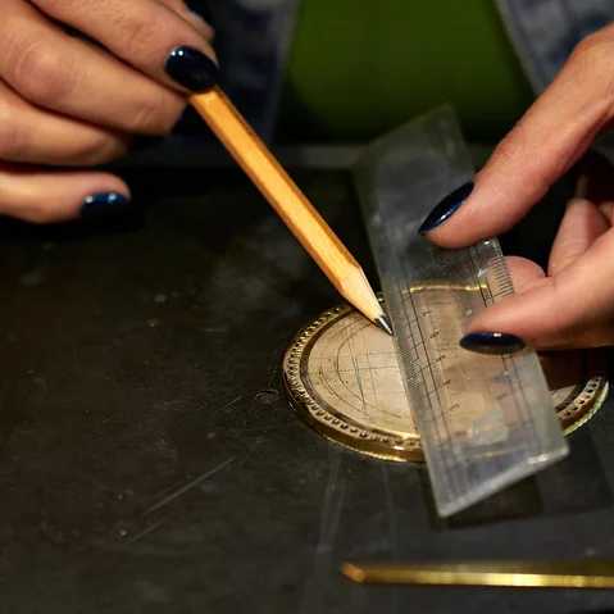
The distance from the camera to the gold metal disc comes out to 321 mm.
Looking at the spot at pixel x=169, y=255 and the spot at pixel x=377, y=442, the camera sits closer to the spot at pixel x=377, y=442.
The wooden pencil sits 346 mm from the camera.
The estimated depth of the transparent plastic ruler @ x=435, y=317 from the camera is 332 mm.
